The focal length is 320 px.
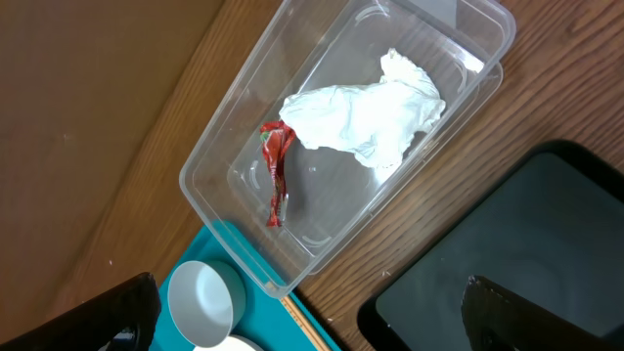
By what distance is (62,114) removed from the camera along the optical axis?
0.417 meters

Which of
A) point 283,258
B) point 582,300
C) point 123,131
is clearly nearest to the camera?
point 582,300

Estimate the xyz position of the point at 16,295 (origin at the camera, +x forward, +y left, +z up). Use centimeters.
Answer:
(60.7, 57.5, -23.4)

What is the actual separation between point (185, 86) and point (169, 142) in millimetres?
95

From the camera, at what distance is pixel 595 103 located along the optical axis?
28.2 centimetres

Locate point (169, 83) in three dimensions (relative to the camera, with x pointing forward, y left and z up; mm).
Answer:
(502, 227, 147)

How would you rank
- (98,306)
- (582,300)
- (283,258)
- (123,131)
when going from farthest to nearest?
1. (123,131)
2. (283,258)
3. (582,300)
4. (98,306)

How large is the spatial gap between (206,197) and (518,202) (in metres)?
0.330

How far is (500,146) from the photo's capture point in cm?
31.6

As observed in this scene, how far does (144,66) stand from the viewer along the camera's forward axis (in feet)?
1.481

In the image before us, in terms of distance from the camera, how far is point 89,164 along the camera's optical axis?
505mm

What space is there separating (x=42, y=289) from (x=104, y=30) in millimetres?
583

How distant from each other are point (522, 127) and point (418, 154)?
0.100 meters

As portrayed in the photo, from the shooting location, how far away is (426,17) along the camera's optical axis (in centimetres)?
33.2

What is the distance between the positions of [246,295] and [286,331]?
7.6cm

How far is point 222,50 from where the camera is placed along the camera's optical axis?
1.526ft

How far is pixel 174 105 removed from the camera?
512 mm

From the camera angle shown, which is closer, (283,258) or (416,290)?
(416,290)

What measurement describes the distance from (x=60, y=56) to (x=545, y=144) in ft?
1.746

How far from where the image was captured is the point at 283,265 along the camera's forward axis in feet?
1.405

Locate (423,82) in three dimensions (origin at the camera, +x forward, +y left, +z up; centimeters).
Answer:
(30.7, -10.8, 9.0)

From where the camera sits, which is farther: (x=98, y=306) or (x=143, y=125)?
(x=143, y=125)

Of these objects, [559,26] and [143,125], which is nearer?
[559,26]
